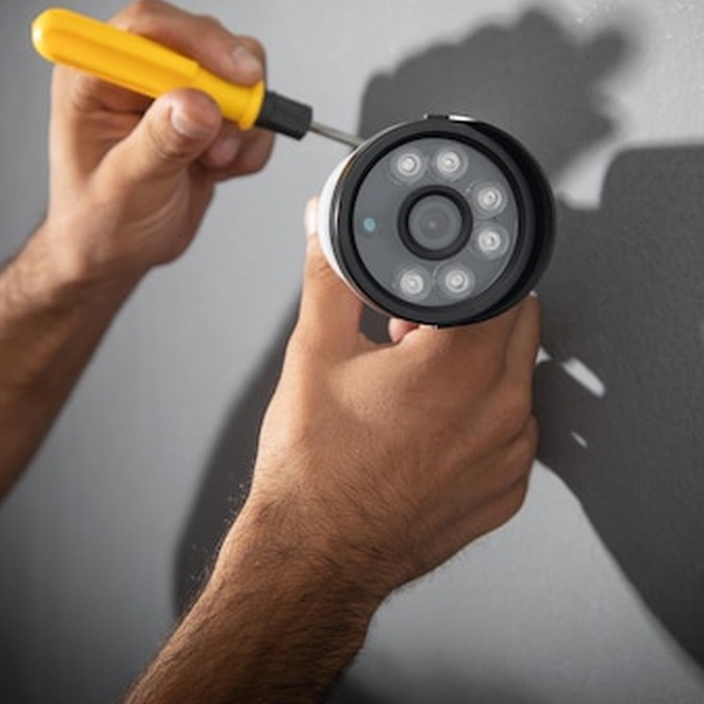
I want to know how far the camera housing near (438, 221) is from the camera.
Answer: 17.7 in
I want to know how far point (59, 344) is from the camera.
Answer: 25.5 in
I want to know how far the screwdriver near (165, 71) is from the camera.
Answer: 19.8 in
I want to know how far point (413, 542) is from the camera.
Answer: 19.2 in
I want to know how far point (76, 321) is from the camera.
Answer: 25.2 in
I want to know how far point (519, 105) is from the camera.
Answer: 20.7 in
